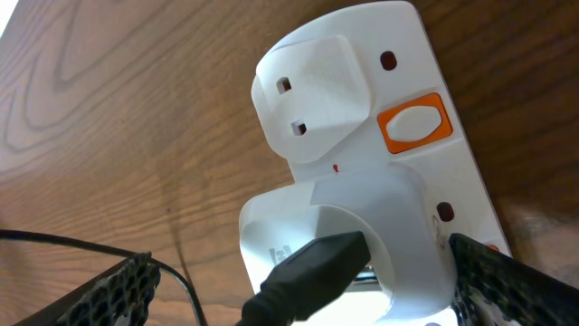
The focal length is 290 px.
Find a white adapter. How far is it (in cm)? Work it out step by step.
Position in the image: (355, 107)
Endpoints: (240, 225), (465, 139)
Size in pixels = √((465 - 240)² + (225 - 139)²) = 241 px
Actual size ≈ 8.3 cm
Distance from the camera = focal length × actual size / size in pixels = 290 × 8.3 / 241 = 10.0 cm
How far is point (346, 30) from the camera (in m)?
0.103
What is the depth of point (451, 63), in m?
0.111
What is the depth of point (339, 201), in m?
0.082
